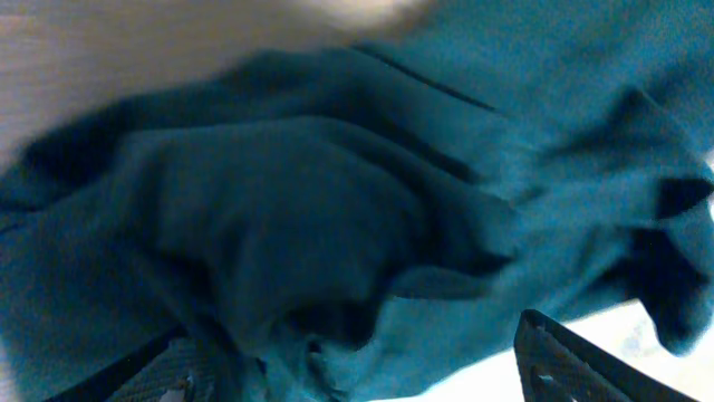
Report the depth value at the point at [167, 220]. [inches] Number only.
4.9

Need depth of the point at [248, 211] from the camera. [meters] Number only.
0.128

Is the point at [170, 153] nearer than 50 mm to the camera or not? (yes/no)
no

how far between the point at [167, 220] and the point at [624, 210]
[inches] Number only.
7.9

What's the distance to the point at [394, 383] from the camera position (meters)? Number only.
0.155

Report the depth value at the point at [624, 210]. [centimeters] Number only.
17.3

